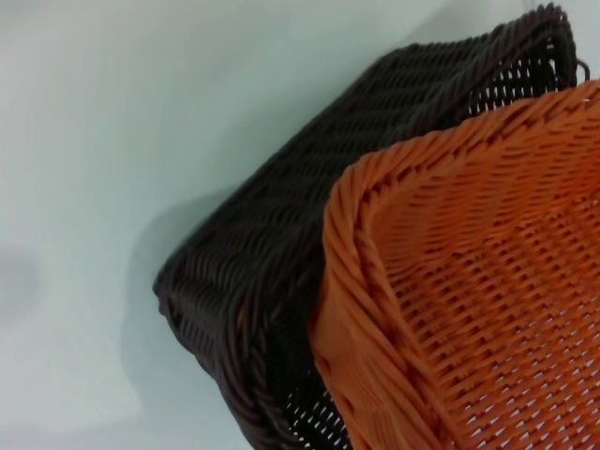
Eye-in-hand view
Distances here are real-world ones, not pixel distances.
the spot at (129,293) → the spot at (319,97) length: 156 millimetres
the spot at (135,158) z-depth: 264 millimetres
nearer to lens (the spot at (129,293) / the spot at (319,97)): the spot at (129,293)
